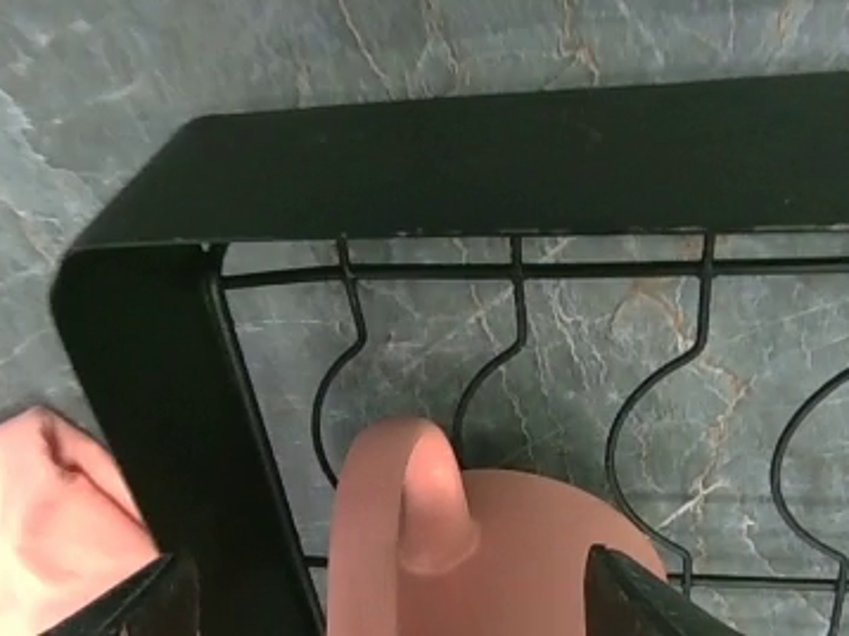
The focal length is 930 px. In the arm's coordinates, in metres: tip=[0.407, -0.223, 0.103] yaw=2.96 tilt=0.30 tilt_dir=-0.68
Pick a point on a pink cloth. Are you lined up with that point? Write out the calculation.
Pink cloth: pixel (24, 530)
Where the gripper would land: (492, 278)
Error right in the picture: about -0.135 m
Error up in the picture: about -0.094 m
Picture right, in the arm's axes = (cos(yaw), sin(yaw)) = (cos(2.96), sin(2.96)) = (-0.984, 0.181)
Picture up, in the arm's axes = (-sin(yaw), cos(yaw)) = (-0.181, -0.984)
Move = error right * picture right + error up * picture up = -0.135 * (-0.984, 0.181) + (-0.094) * (-0.181, -0.984) = (0.150, 0.068) m
Target = tip + move = (0.407, -0.223) + (0.150, 0.068) = (0.557, -0.155) m
Distance to move = sqrt(0.150^2 + 0.068^2) = 0.165 m
Lined up (within 0.02 m)? 0.165 >= 0.02, so no
